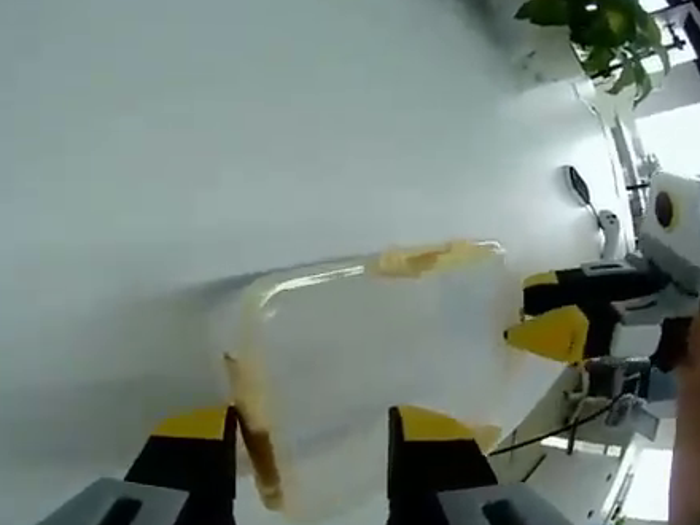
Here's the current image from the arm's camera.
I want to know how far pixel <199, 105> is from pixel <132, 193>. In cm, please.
6.5 cm
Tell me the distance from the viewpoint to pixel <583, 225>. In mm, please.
521 mm
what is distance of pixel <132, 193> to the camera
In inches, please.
5.6 in
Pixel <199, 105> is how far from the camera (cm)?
16.4 cm
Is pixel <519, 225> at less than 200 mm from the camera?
no
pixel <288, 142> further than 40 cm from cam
no
